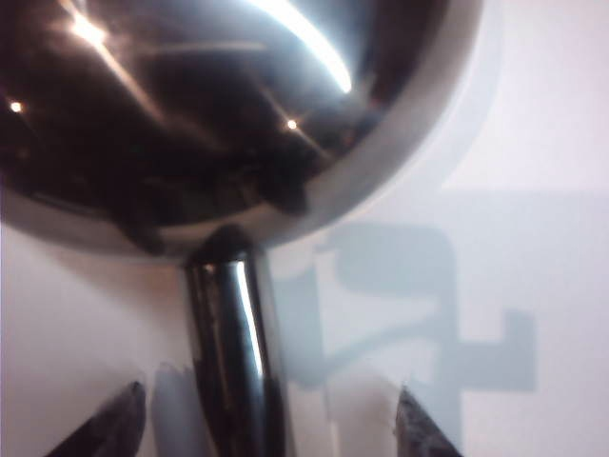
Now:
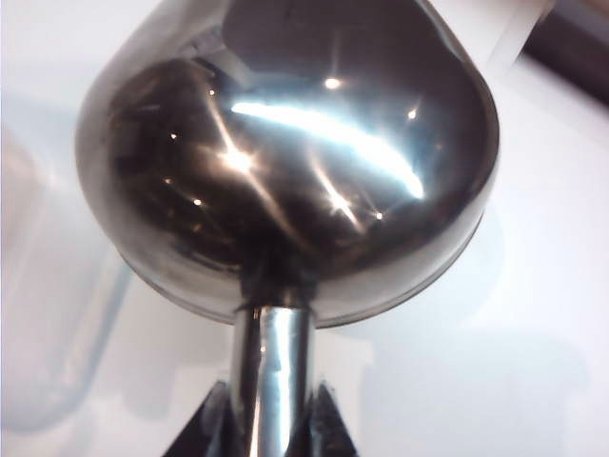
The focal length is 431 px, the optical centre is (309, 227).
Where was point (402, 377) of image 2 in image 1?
[567, 249]
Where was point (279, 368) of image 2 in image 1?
moved
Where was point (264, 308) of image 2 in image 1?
moved
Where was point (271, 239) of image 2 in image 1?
moved
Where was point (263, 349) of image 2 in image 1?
moved
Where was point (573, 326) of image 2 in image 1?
out of view
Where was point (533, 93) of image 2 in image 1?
out of view
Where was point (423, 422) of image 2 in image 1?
[594, 331]
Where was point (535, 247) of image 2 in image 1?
out of view
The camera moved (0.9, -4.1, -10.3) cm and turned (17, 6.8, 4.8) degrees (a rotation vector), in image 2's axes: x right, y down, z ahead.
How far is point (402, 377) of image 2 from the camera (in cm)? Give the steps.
In image 1: (567, 249)
Lens distortion: small
Without the rotation = (567, 249) rotated by (-17, -6.8, -4.8) degrees = (519, 357)
Shift in x = 519 - 402 = 117 px
Pixels from centre = 519 - 309 = 210 px
Depth = (focal length * move right - pixels from centre * move ahead) / shift = (431 * 0.9 - 210 * (-10.3)) / 117 = (387.9 - (-2163)) / 117 = 2550.9 / 117 = 21.8 cm
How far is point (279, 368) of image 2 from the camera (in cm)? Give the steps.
In image 1: it moved, so can't triangulate
Depth by eye ≈ 8.6 cm
